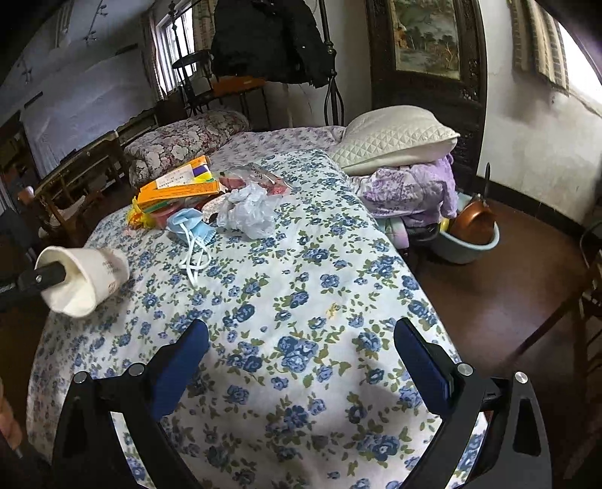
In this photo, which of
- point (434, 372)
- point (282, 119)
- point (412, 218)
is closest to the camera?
point (434, 372)

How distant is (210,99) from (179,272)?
6.214 feet

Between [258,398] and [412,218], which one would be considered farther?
[412,218]

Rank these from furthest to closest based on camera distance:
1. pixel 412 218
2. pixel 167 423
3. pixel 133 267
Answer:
pixel 412 218
pixel 133 267
pixel 167 423

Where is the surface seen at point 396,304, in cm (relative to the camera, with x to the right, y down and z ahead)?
(6.6, 3.4, 15.1)

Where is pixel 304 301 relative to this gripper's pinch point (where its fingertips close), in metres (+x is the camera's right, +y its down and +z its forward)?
(0.001, -0.004, 0.035)

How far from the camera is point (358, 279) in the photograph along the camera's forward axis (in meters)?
0.171

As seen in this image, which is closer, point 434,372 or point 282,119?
point 434,372

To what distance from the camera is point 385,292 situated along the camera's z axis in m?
0.160

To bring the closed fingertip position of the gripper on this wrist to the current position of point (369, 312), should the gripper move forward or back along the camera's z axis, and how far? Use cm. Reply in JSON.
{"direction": "forward", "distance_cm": 2.1}

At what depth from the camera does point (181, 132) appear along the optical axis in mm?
1103

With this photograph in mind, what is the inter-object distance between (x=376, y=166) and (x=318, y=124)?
3.678 feet

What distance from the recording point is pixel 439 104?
30.45 inches

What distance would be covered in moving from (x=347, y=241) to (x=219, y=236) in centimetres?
13.5

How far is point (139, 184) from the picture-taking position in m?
1.040

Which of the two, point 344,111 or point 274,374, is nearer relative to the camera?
point 274,374

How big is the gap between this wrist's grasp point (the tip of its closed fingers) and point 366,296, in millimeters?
54

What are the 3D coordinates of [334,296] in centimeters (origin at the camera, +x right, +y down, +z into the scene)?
(2.3, 2.9, 16.4)

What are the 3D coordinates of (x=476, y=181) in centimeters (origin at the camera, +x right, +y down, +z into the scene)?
(89.2, -38.2, 89.6)

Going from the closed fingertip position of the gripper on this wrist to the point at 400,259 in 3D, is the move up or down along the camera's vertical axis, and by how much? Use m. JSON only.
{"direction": "up", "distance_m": 0.034}

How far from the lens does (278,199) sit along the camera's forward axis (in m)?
0.275

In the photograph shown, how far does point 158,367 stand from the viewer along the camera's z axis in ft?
0.219

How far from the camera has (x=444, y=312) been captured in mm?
651

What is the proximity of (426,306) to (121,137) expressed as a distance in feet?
11.880

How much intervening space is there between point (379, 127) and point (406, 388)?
618mm

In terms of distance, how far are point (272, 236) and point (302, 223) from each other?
33 mm

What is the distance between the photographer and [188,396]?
0.120 metres
